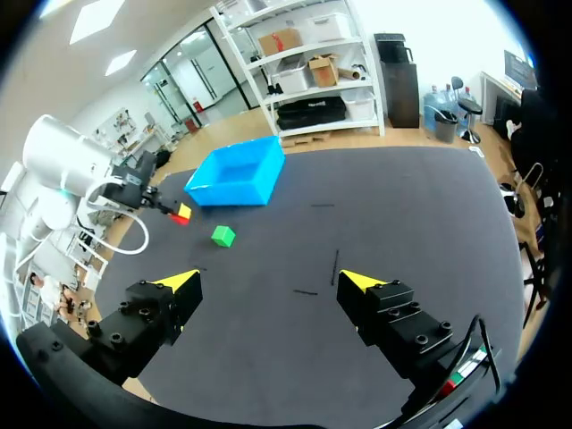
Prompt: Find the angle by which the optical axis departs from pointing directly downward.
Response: 43 degrees.

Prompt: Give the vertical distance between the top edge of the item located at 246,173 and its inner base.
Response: 7.1cm.

